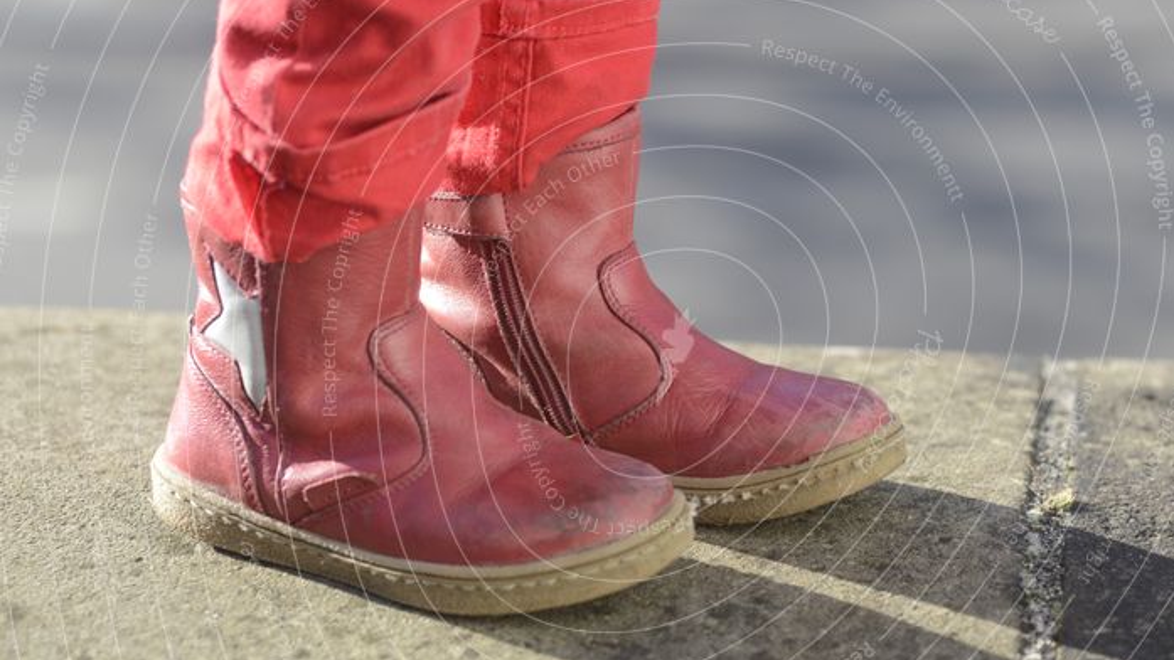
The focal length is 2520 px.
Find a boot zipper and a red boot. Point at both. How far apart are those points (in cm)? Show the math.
Boot zipper: at (528, 344), depth ≈ 78.7 cm
Red boot: at (376, 447), depth ≈ 73.7 cm
Difference across the image ≈ 5.2 cm
Depth difference = 78.7 - 73.7 = 5.0 cm
Straight-line distance = √(difference across the image² + depth difference²) = √(5.2² + 5.0²) = 7.2 cm
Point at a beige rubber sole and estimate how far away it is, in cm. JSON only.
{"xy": [423, 576], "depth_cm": 73.4}
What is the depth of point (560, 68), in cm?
75.9
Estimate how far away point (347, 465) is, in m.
0.737
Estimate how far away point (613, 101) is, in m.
0.778
